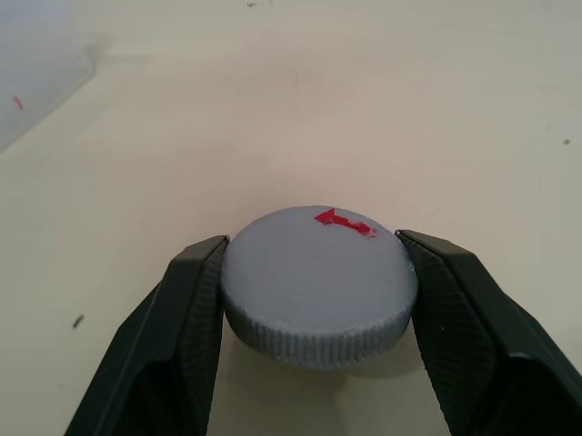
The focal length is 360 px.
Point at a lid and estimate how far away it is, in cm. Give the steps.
Pixel: (319, 284)
Opposite edges: (221, 267), (412, 305)
Apparent size = √((412 − 221)² + (305 − 267)²) = 195 px
Physical size ≈ 4.5 cm
Depth = focal length × physical size ÷ apparent size = 360 × 4.5 ÷ 195 = 8.3 cm
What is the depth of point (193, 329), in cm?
6.3
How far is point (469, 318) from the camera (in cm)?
6.3
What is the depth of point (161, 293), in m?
0.066
